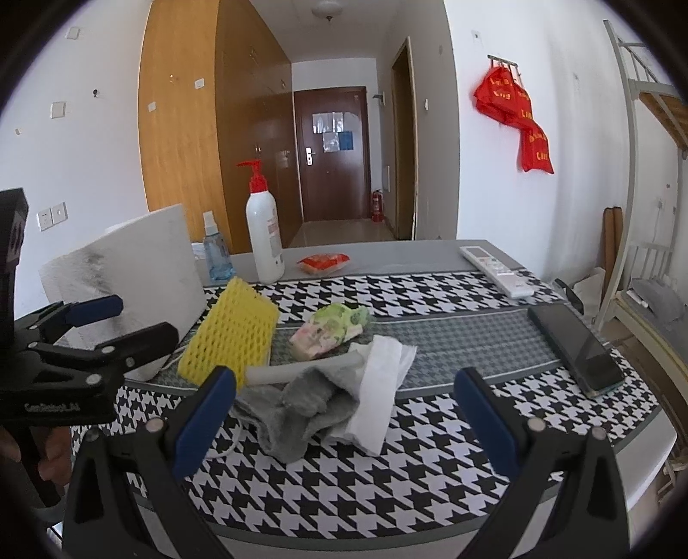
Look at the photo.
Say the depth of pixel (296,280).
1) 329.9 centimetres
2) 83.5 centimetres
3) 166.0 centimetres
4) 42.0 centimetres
4)
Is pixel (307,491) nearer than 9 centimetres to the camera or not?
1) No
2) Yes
1)
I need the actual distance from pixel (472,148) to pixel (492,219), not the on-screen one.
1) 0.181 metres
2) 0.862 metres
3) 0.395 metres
3)
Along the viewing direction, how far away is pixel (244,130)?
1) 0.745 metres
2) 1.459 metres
2)
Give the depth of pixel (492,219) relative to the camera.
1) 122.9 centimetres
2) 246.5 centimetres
1)
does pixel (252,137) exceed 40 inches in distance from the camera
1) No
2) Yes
2)
